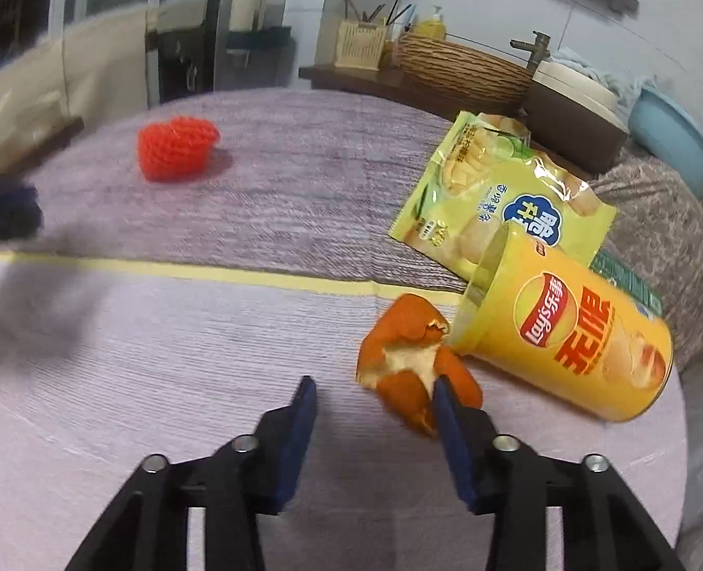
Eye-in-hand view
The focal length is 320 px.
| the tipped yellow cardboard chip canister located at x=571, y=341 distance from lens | 0.106 meters |
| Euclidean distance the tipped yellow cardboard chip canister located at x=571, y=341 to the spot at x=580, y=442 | 0.076 meters |
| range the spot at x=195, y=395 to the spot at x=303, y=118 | 0.356 meters |
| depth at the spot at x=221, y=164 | 0.266 meters |
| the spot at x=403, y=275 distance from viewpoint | 0.194 meters |
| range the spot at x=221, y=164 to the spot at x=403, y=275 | 0.201 meters |
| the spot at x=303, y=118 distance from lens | 0.366 meters |
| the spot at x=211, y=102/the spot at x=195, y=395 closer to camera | The spot at x=195, y=395 |
